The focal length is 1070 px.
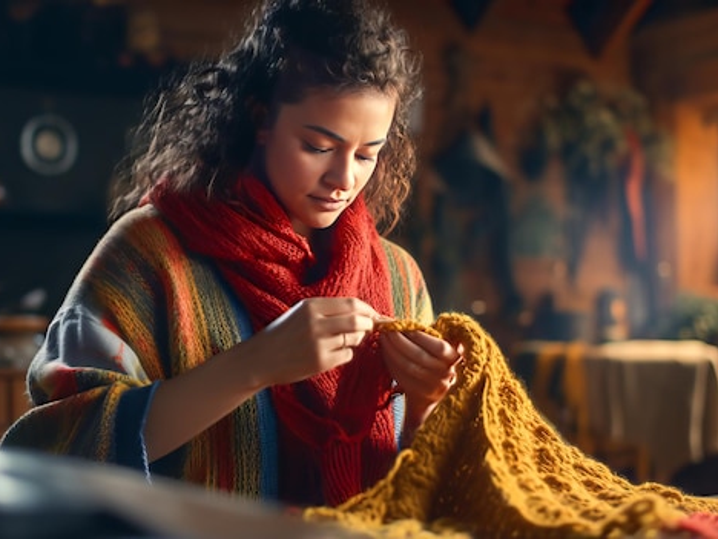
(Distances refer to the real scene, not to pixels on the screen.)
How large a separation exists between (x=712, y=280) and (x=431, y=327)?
504 centimetres

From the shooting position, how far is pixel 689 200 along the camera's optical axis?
5879 millimetres

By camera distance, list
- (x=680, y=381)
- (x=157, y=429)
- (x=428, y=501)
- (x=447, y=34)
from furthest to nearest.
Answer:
(x=447, y=34)
(x=680, y=381)
(x=157, y=429)
(x=428, y=501)

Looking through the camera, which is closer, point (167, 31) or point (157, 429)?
point (157, 429)

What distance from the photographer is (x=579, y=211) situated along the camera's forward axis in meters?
5.74

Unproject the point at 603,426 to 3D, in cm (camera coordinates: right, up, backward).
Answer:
(103, -66, -452)

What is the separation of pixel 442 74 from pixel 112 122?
71.5 inches

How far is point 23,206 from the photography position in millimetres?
4259

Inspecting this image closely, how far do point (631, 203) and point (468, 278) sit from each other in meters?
1.01

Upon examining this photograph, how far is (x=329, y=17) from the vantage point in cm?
137

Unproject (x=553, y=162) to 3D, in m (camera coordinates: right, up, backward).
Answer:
(1.03, 0.57, -5.70)

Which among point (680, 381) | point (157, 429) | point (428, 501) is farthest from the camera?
point (680, 381)

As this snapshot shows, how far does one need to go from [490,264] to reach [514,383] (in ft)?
14.8

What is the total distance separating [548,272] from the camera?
18.7 feet

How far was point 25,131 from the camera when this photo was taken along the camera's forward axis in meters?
4.24

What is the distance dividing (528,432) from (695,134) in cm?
520

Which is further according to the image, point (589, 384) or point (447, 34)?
point (447, 34)

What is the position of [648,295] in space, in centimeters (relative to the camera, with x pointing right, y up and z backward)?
(159, -14, -591)

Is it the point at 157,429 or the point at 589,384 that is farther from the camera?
the point at 589,384

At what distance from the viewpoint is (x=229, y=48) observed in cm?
157

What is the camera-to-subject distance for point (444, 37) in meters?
5.45

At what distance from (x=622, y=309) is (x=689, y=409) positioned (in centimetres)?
138

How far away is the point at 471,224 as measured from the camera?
546 centimetres
